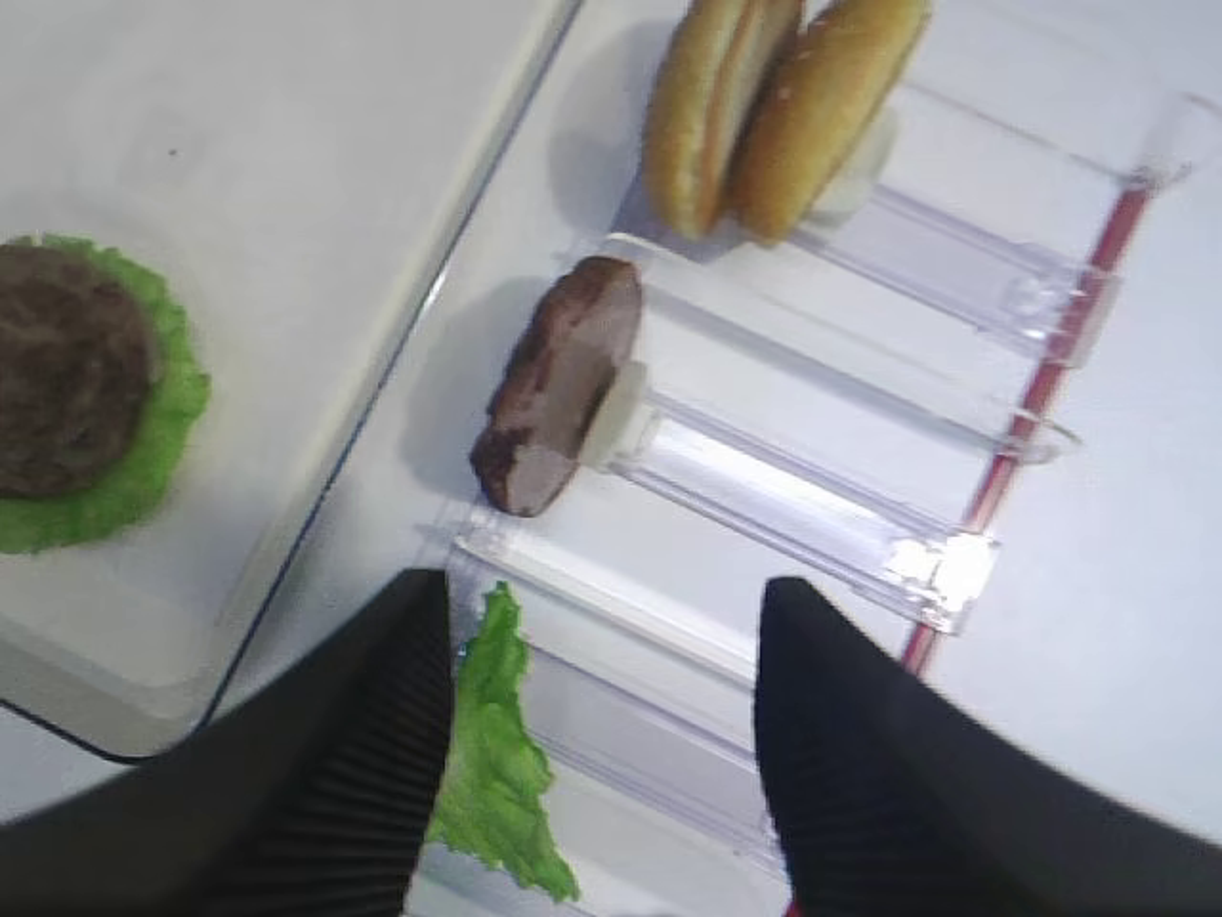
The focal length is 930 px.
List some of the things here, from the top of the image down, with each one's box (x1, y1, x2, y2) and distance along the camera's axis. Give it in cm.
- bread bun: [642, 0, 802, 239]; 27.3 cm
- bread bun: [729, 0, 930, 245]; 27.2 cm
- white tray: [0, 0, 569, 758]; 36.9 cm
- green lettuce leaf: [0, 235, 210, 554]; 34.1 cm
- brown burger patty: [0, 245, 155, 499]; 32.5 cm
- green lettuce leaf: [428, 583, 580, 902]; 27.8 cm

